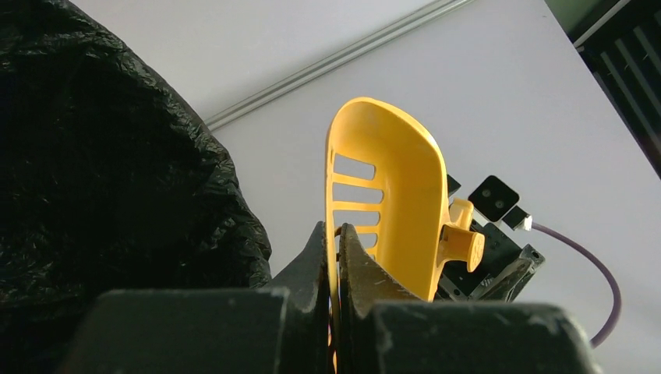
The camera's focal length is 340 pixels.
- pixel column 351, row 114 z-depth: 149 mm.
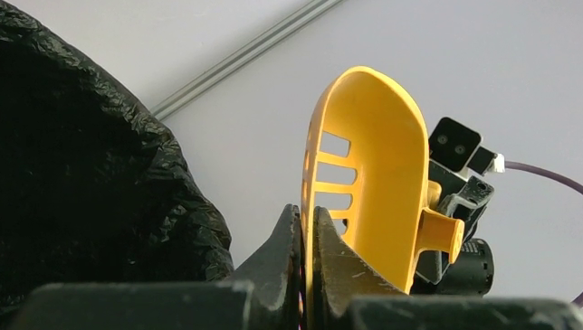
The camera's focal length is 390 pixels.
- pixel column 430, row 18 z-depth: 801 mm.
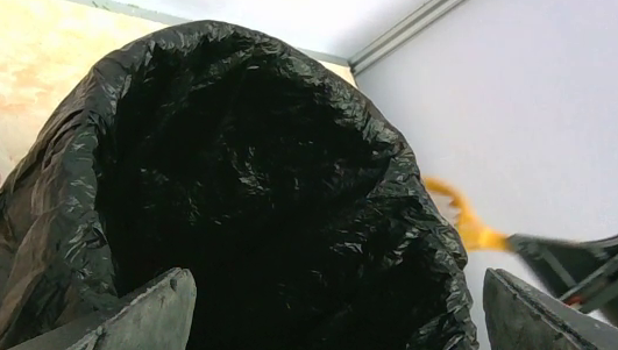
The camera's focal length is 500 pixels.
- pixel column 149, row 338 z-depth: 113 mm.
